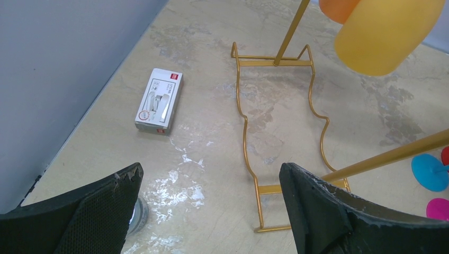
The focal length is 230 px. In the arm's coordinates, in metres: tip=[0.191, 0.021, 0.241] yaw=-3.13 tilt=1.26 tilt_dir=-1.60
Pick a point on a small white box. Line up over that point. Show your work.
Small white box: pixel (154, 116)
Going straight down, the gripper lands at: (204, 205)
Offset right in the image: about -0.086 m
Offset up in the image: about 0.134 m
Image right, in the arm's axes = (cos(yaw), sin(yaw)) = (cos(-3.13), sin(-3.13)) = (-1.000, -0.012)
Image up, in the arm's axes = (-sin(yaw), cos(yaw)) = (0.012, -1.000)
Move = offset right * image right + offset up * image up = -0.086 * (-1.000, -0.012) + 0.134 * (0.012, -1.000) = (0.088, -0.133) m
New position = tip + move = (0.191, 0.021) + (0.088, -0.133) = (0.279, -0.112) m
Distance to move = sqrt(0.088^2 + (-0.133)^2) = 0.159 m
Already lined up (within 0.02 m)? 0.159 >= 0.02, so no
